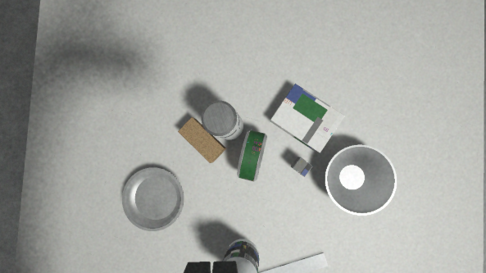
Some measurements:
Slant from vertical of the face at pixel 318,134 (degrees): 90°
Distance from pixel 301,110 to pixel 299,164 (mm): 95mm
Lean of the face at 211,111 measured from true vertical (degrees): 89°
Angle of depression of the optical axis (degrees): 85°
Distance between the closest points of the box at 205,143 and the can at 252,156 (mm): 34mm
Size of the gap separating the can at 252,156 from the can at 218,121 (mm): 13mm
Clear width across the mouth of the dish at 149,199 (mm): 106mm
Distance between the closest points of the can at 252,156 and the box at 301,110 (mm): 26mm
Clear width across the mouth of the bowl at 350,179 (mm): 109mm
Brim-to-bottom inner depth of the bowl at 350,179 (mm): 52mm
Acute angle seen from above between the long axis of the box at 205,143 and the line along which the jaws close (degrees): 45°
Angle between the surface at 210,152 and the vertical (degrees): 90°
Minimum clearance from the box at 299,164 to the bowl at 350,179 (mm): 23mm
